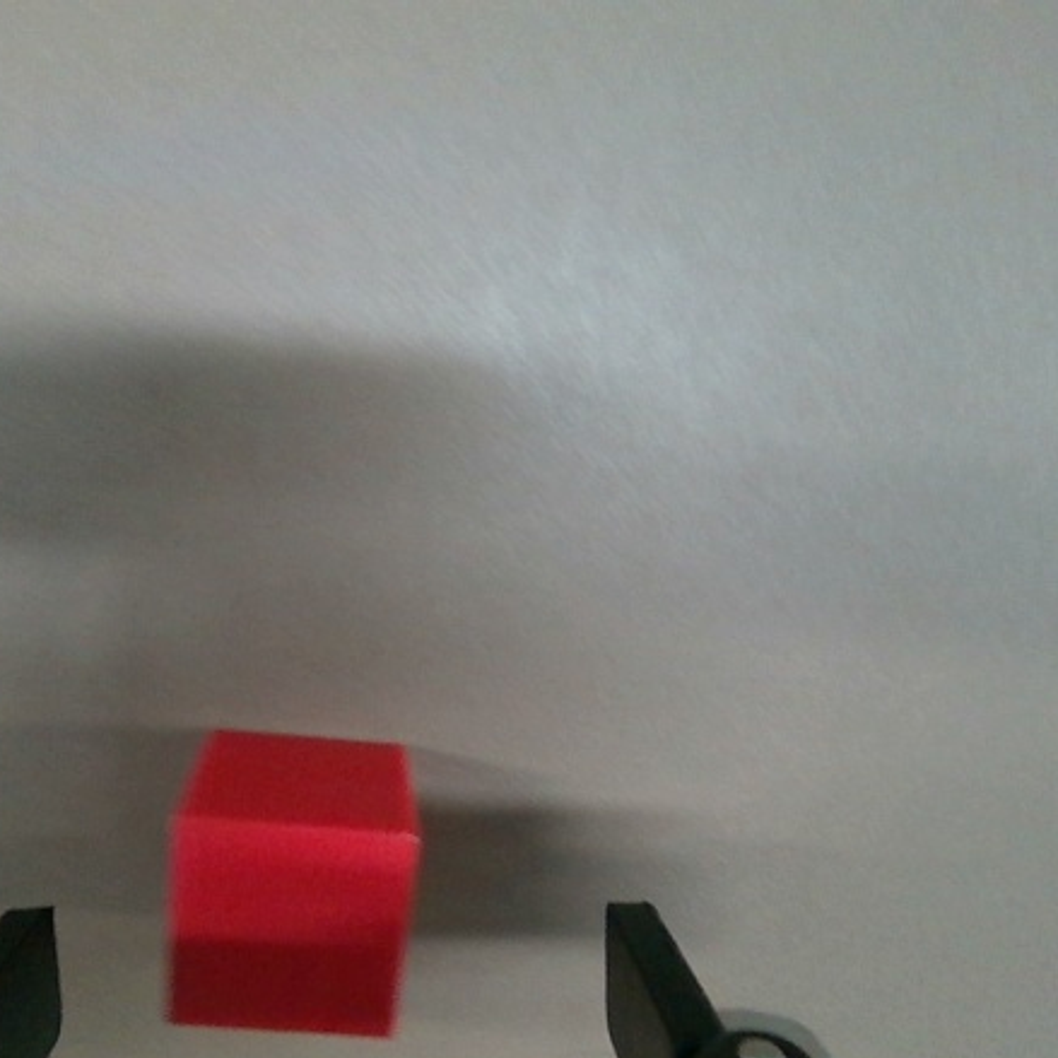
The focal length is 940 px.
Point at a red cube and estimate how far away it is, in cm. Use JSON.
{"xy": [290, 880], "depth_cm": 12.8}
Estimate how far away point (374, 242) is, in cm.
14.0
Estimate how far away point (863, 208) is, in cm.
14.1
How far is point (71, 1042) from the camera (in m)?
0.169
